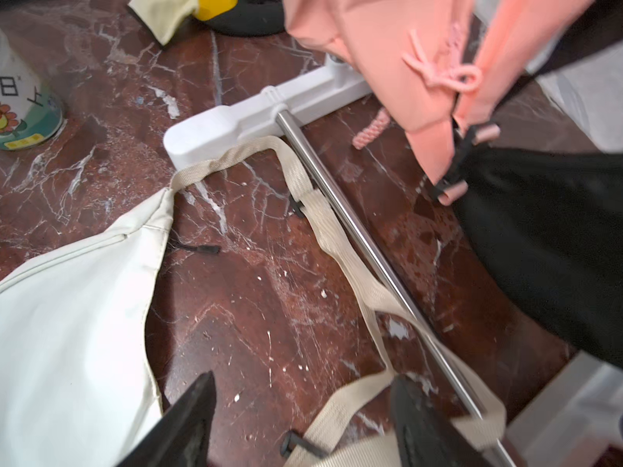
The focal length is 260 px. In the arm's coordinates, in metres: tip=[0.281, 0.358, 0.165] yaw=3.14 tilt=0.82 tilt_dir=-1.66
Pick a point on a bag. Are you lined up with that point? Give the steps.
Bag: at (48, 393)
Spot straight below the gripper: (286, 357)
Offset right in the picture ≈ -0.182 m
Offset up in the picture ≈ -0.023 m
Picture right, in the arm's axes = (cos(yaw), sin(yaw)) = (cos(3.14), sin(3.14)) = (-1.000, 0.002)
Picture up, in the arm's axes = (-sin(yaw), cos(yaw)) = (-0.002, -1.000)
Move = offset right * picture right + offset up * picture up = -0.182 * (-1.000, 0.002) + (-0.023) * (-0.002, -1.000) = (0.182, 0.023) m
New position = tip + move = (0.281, 0.358) + (0.182, 0.023) = (0.463, 0.381) m
Distance to move = sqrt(0.182^2 + 0.023^2) = 0.183 m
Lined up (within 0.02 m)? 0.183 >= 0.02, so no
